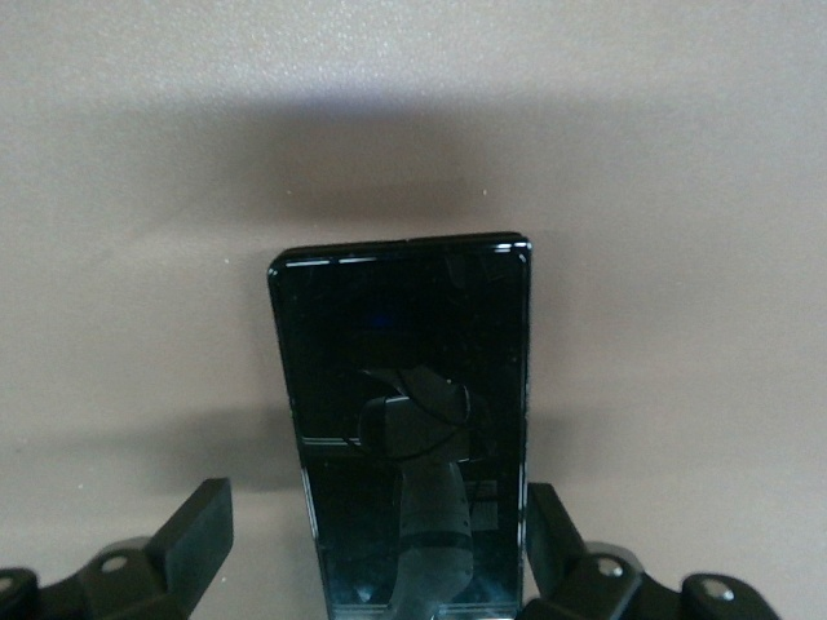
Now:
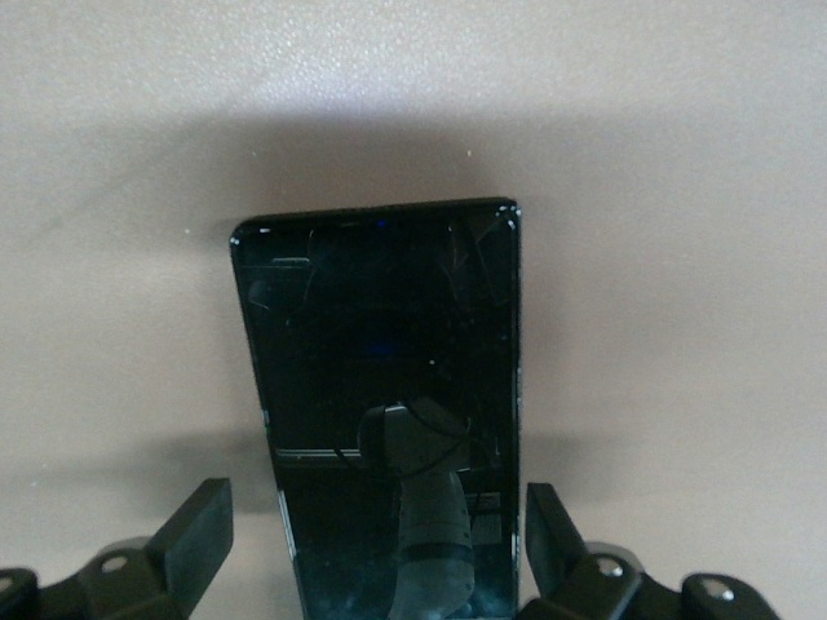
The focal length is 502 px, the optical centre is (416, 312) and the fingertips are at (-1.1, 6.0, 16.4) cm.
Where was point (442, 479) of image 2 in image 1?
[442, 470]
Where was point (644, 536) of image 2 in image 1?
[640, 514]
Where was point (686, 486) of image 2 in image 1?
[684, 468]
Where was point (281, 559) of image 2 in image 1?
[302, 526]
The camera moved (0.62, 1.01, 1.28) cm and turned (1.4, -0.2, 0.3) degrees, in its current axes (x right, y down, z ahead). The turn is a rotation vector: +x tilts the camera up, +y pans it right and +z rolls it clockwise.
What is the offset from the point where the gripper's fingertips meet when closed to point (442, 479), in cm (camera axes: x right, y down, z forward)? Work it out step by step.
In image 1: (442, 470)
Lens distortion: small
Corrected for the turn = (442, 470) rotated by (-1.4, 0.2, -0.3) degrees = (445, 483)
Shift in y = 483 - 479 = 4 px, too small to triangulate
Depth ≈ 14.5 cm
Right of the camera = (x - centre x) × depth / focal length = (442 - 416) × 14.5 / 502 = 0.8 cm
Down from the camera = (y - centre y) × depth / focal length = (479 - 312) × 14.5 / 502 = 4.8 cm
Offset = (right, down, depth) - fingertips = (0.8, 4.8, 14.5) - (-1.1, 6.0, 16.4) = (1.9, -1.2, -1.9) cm
If I closed now, would that point be between the fingertips? maybe
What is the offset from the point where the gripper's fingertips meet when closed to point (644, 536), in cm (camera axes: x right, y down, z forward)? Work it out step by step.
In image 1: (640, 514)
Lens distortion: too large to triangulate
Depth ≈ 17.2 cm
Right of the camera ≈ 7.9 cm
Down from the camera ≈ 7.8 cm
Offset = (right, down, depth) - fingertips = (7.9, 7.8, 17.2) - (-1.1, 6.0, 16.4) = (9.0, 1.8, 0.8) cm
If I closed now, would that point be between the fingertips? no
